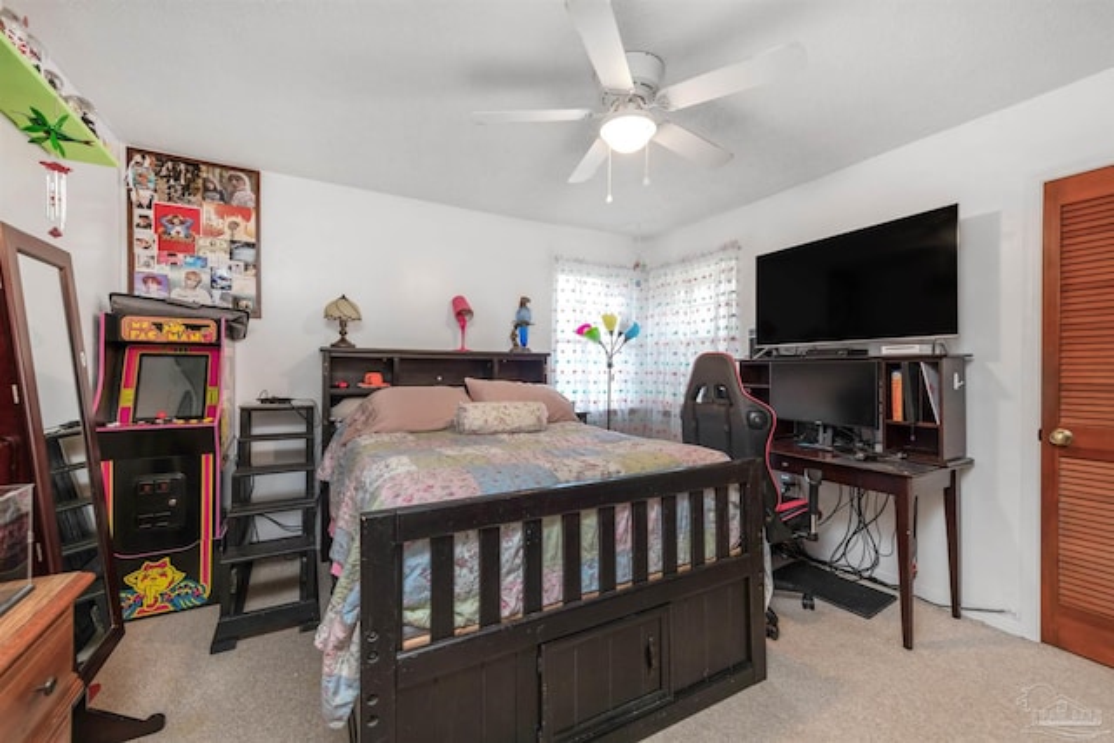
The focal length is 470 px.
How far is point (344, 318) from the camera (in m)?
3.133
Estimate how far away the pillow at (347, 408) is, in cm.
306.2
